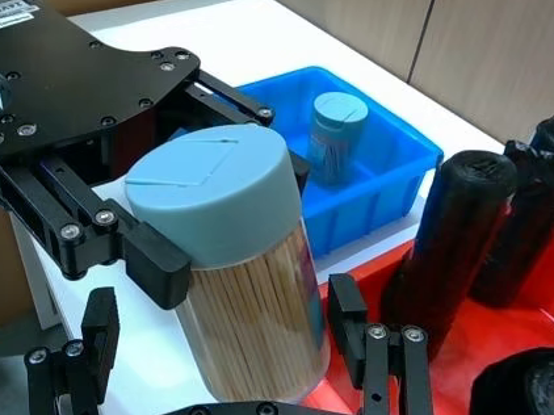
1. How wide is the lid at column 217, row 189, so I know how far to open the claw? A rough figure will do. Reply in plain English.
Close to 4 cm.
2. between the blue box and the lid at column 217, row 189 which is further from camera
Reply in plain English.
That would be the blue box.
